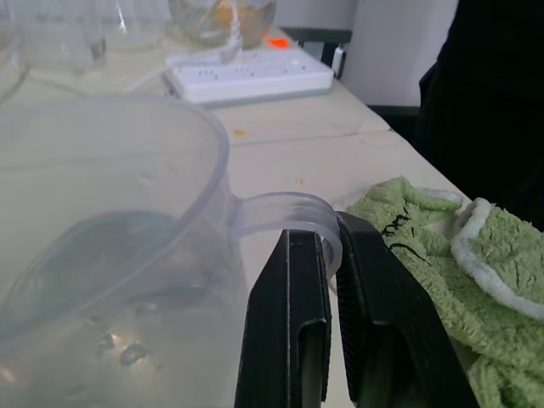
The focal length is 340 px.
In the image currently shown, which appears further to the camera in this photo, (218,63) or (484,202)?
(218,63)

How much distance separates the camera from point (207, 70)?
383 millimetres

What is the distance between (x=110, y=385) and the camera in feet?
0.432

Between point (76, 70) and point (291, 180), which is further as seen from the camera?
point (76, 70)

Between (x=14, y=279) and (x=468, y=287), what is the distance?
0.241 m

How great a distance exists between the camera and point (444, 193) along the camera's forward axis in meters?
0.251

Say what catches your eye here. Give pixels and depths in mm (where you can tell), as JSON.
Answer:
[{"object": "clear cup", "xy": [110, 246]}, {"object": "green cloth", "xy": [434, 255], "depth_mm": 203}]

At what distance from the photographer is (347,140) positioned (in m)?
0.339

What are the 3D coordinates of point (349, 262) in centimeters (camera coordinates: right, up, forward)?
(1.7, -1.2, 7.1)

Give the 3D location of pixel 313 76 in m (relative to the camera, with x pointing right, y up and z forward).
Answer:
(0.054, 0.152, 0.397)

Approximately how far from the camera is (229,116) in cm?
36.0

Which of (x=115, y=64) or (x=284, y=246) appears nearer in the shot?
(x=284, y=246)

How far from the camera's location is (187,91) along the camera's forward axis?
1.155ft

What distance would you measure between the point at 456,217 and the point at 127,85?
377 millimetres

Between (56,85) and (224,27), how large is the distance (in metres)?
0.244

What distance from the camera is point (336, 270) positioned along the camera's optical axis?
0.266 feet

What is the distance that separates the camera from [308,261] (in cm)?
7.1

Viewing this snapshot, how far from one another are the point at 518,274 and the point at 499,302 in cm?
1.9
